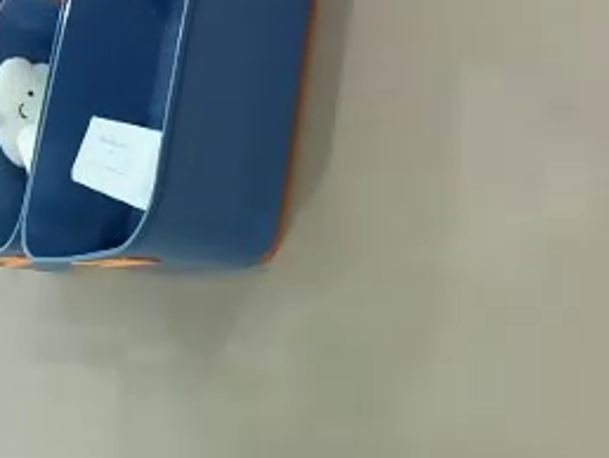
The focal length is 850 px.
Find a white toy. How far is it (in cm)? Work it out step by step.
Pixel: (17, 86)
Opposite edges: (5, 155), (24, 60)
Size in pixels = √((24 − 5)² + (155 − 60)²) = 97 px
Physical size ≈ 9.3 cm
Depth = focal length × physical size ÷ size in pixels = 850 × 9.3 ÷ 97 = 81.5 cm
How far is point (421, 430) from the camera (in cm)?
40.4
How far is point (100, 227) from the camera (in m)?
0.654
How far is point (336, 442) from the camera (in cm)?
45.1
